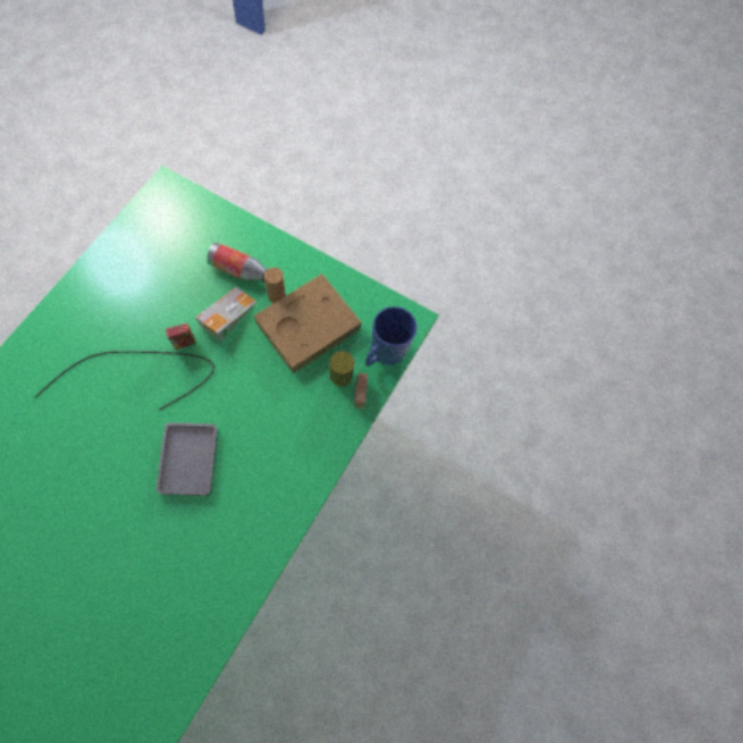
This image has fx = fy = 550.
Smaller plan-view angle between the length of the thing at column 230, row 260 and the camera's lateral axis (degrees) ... 23 degrees
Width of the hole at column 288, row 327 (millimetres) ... 49 mm
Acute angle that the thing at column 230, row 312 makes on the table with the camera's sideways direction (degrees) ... 55 degrees
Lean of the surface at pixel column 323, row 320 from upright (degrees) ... 90 degrees
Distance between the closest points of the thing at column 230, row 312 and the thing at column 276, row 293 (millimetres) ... 26 mm
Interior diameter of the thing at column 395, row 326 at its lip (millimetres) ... 79 mm
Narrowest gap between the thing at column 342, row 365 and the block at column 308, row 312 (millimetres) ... 37 mm
